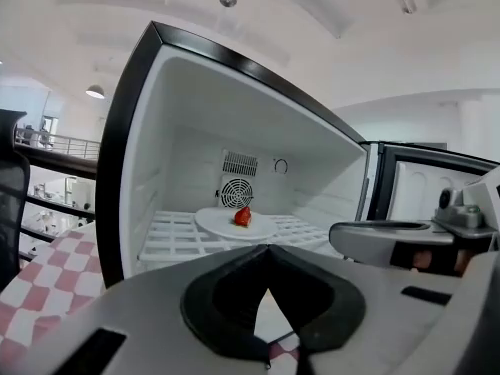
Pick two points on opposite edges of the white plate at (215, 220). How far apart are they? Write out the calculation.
True size ~ 15.0 cm
Edges: (195, 219), (277, 229)
Size in pixels = sqrt((277 - 195)**2 + (229 - 219)**2) = 83 px
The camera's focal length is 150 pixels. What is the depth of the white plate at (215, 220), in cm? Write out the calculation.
Distance from the camera = focal length * true size / size in pixels = 150 * 15.0 / 83 = 27.1 cm
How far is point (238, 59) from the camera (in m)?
0.12
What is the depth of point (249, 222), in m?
0.28
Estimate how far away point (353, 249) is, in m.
0.11
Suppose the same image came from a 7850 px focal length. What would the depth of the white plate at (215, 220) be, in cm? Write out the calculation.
Distance from the camera = focal length * true size / size in pixels = 7850 * 15.0 / 83 = 1418.7 cm
